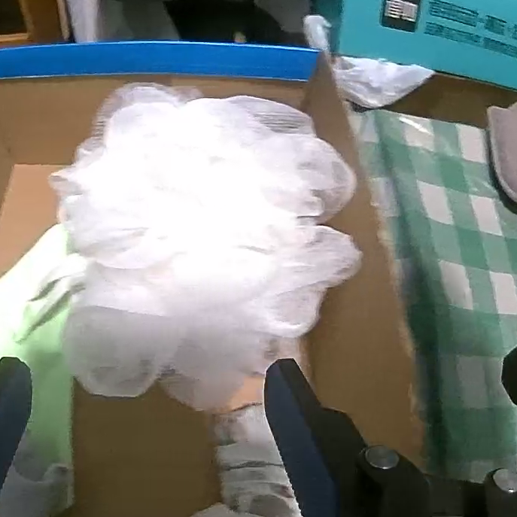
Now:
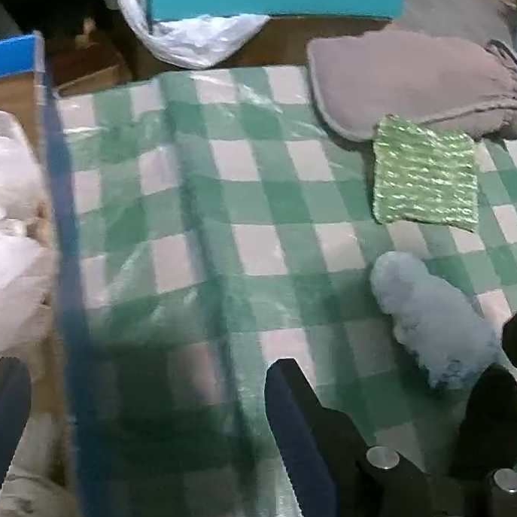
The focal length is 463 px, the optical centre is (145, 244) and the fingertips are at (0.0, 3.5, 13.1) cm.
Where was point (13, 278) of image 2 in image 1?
[331, 274]
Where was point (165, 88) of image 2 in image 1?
[378, 123]
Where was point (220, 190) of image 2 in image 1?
[429, 227]
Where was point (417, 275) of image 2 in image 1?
out of view
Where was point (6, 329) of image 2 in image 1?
[302, 319]
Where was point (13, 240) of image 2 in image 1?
[331, 238]
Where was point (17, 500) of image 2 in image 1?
[274, 486]
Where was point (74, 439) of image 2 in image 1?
[421, 447]
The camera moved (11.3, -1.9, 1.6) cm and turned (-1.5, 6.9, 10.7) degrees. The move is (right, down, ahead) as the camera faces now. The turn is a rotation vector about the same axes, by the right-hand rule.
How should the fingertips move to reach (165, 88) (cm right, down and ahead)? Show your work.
Match in image 1: (378, 123)
Lens distortion: too large to triangulate
Estimated depth ≈ 33.2 cm
Right of the camera ≈ 1.5 cm
Down from the camera ≈ -11.7 cm
Offset = (right, down, depth) - fingertips = (1.5, -11.7, 33.2) - (0.0, 3.5, 13.1) = (1.5, -15.2, 20.1) cm
Is that point where the fingertips would close? no
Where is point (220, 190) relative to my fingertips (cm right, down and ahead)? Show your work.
Match in image 1: (429, 227)
Lens distortion: too large to triangulate
Estimated depth ≈ 29.2 cm
Right of the camera = (x - centre x) × depth / focal length = (220 - 145) × 29.2 / 463 = 4.7 cm
Down from the camera = (y - centre y) × depth / focal length = (190 - 244) × 29.2 / 463 = -3.4 cm
Offset = (right, down, depth) - fingertips = (4.7, -3.4, 29.2) - (0.0, 3.5, 13.1) = (4.7, -6.9, 16.1) cm
Is that point where the fingertips would close? no
